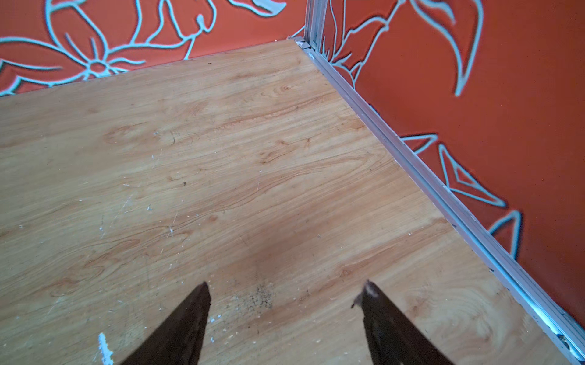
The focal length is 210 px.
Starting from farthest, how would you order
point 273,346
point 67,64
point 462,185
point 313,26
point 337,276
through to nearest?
point 313,26 → point 67,64 → point 462,185 → point 337,276 → point 273,346

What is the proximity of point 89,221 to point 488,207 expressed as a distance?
516 mm

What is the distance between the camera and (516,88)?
22.5cm

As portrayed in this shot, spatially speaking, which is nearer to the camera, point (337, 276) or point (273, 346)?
point (273, 346)

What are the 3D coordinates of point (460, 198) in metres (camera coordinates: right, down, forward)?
(0.272, 0.032, 0.319)

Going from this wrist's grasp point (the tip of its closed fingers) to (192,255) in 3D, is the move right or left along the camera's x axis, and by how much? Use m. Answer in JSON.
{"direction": "left", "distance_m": 0.100}

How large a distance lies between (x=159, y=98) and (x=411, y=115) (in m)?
0.432

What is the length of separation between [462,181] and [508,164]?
0.194 feet

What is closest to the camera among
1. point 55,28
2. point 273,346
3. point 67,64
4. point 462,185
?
point 273,346

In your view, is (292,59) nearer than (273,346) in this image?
No

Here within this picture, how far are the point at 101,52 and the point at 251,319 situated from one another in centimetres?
49.8

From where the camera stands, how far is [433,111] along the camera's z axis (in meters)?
0.315

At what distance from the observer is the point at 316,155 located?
29.7 centimetres

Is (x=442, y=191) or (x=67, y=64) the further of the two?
(x=67, y=64)

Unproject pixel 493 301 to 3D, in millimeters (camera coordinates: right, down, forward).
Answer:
(211, 119, 207)

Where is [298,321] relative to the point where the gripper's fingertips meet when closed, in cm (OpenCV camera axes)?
(1.3, 7.8, 9.9)

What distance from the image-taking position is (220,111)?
0.339 meters

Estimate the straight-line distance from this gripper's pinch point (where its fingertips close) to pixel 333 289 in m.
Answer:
0.137

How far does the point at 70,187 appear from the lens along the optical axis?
10.18 inches

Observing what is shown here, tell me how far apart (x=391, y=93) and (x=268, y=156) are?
25.7 cm

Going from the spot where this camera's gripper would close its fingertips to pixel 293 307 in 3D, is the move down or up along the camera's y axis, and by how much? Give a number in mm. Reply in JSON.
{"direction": "down", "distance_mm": 69}

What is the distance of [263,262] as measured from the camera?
22.0 centimetres

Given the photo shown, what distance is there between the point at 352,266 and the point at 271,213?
0.346 feet

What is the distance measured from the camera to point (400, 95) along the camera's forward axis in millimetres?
356

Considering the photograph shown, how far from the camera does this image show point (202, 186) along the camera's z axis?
266mm

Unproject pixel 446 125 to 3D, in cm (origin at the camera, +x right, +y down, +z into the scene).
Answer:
(23.9, -7.1, 30.4)

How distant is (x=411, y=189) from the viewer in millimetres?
272
